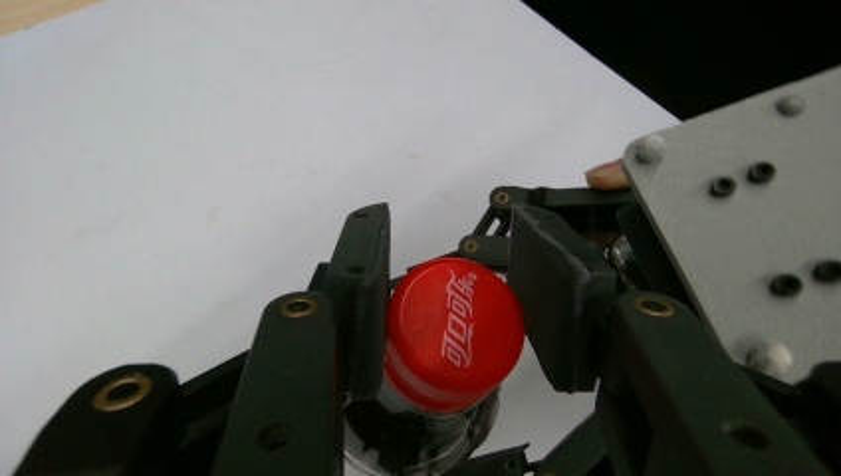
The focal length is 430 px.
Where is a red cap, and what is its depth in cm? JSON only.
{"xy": [453, 348], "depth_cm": 8.6}
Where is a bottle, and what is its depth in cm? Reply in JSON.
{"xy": [415, 431], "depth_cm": 13.3}
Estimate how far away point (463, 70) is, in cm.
39.9
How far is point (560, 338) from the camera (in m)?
0.084
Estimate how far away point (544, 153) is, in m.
0.375
